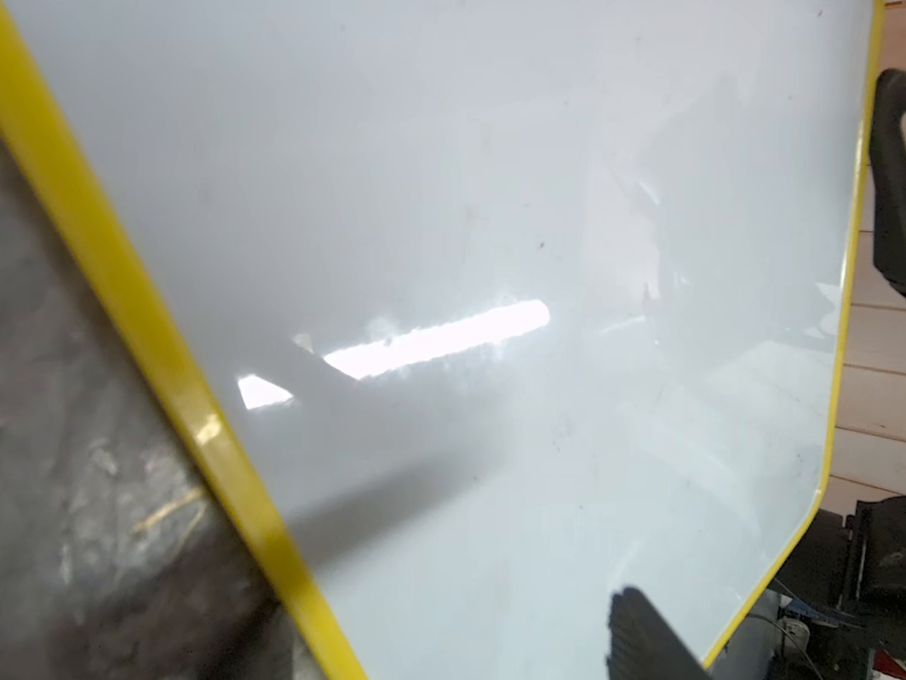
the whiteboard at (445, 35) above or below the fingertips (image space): above
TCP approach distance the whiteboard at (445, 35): 3.3cm
